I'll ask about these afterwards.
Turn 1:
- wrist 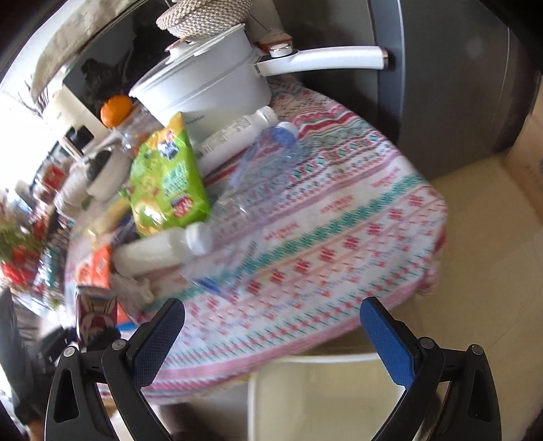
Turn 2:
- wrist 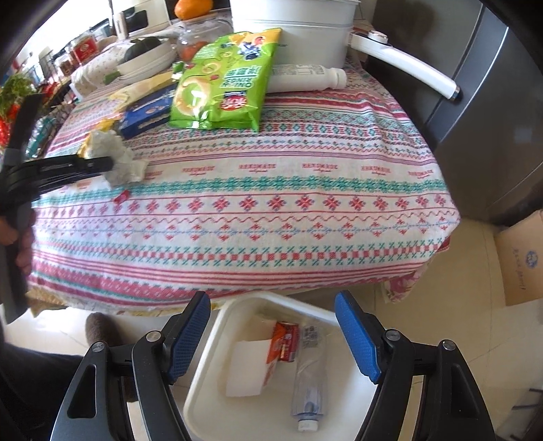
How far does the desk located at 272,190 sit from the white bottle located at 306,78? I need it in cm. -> 19.9 cm.
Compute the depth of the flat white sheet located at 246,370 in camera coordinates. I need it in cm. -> 27.6 cm.
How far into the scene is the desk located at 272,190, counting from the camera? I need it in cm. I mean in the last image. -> 21.6 cm.
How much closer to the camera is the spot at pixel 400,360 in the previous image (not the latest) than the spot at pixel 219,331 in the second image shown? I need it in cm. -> 14.6 cm.
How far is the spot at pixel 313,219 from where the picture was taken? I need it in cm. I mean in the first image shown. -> 22.8 cm.
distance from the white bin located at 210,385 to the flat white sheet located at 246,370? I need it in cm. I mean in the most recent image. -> 9.1 cm.
